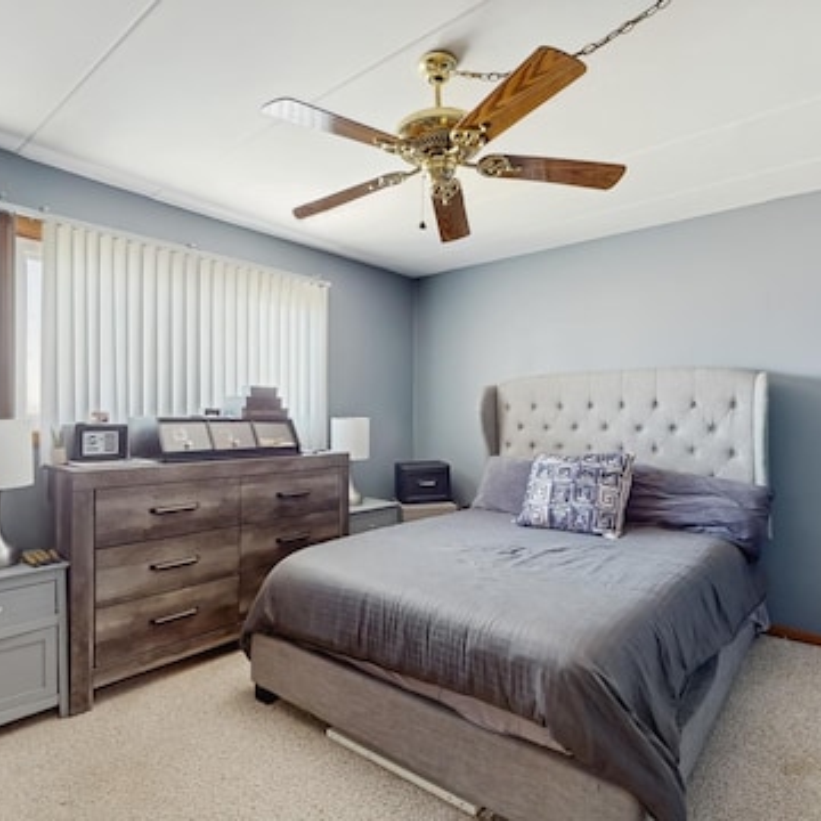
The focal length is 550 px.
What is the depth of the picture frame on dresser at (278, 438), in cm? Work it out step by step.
Edge pixels: (254, 437), (297, 437)
Actual size: about 25.6 cm
Size in the image = 297 - 254 = 43 px
Depth = focal length * actual size / size in the image = 550 * 25.6 / 43 = 327.4 cm
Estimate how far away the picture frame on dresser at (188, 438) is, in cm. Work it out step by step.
Edge pixels: (158, 439), (212, 439)
Actual size: about 28.4 cm
Size in the image = 212 - 158 = 54 px
Depth = focal length * actual size / size in the image = 550 * 28.4 / 54 = 289.3 cm
